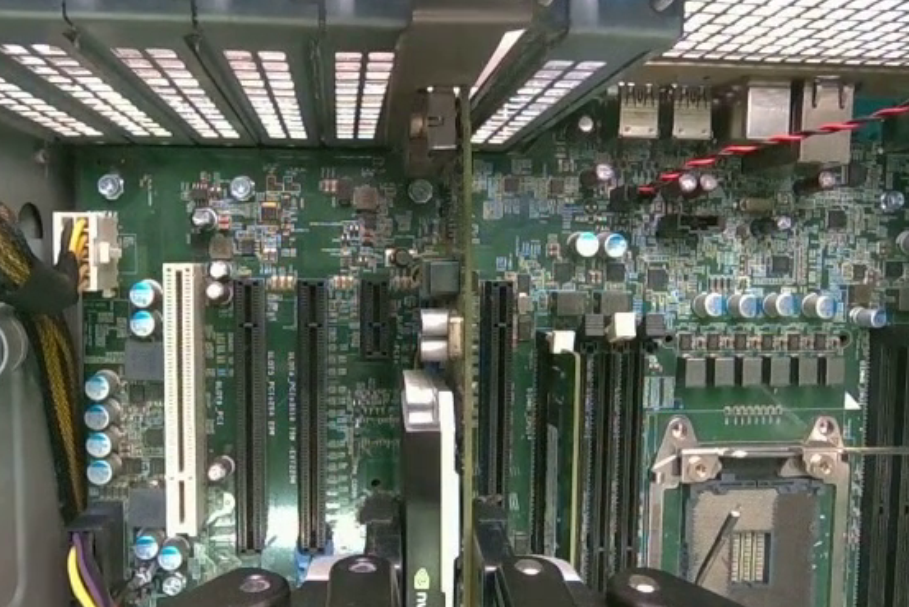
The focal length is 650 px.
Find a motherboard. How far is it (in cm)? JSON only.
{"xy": [682, 361], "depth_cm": 22.8}
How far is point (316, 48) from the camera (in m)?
0.12
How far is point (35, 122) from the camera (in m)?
0.17
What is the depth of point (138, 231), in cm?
21.2
